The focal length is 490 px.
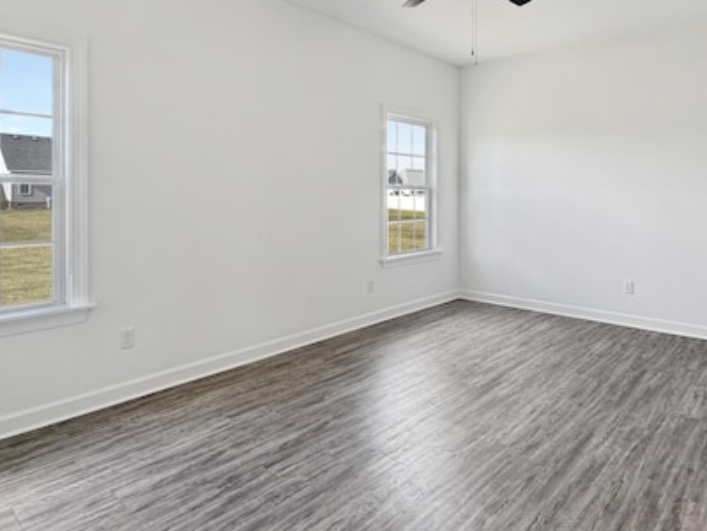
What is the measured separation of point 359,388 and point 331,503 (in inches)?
50.5

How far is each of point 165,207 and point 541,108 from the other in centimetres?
416

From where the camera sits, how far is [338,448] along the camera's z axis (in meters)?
2.73

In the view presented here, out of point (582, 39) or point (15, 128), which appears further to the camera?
point (582, 39)

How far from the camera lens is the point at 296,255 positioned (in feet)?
14.5

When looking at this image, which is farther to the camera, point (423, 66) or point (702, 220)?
point (423, 66)

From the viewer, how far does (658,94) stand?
176 inches

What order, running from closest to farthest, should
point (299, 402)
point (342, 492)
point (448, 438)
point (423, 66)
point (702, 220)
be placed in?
point (342, 492)
point (448, 438)
point (299, 402)
point (702, 220)
point (423, 66)

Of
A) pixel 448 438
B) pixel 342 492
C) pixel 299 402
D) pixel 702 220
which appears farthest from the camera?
pixel 702 220

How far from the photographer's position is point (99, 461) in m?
2.72

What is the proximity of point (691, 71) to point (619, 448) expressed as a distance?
12.2 feet

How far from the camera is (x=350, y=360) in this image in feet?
13.5

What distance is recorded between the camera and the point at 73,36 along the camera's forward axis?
302cm

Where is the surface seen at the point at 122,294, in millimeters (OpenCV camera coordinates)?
(-1496, 177, 3400)

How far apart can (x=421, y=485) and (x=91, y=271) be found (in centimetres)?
236

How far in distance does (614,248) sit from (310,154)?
10.8 feet

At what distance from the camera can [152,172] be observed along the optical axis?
3461 mm

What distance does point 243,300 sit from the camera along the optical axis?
4.07m

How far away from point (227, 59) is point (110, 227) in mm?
1525

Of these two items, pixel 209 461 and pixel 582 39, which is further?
pixel 582 39

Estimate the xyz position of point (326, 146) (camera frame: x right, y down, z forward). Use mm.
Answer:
(-240, -1131, 4562)

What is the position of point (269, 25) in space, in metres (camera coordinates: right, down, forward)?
(-0.68, -1.99, 3.99)

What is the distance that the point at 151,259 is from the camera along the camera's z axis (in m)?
3.51
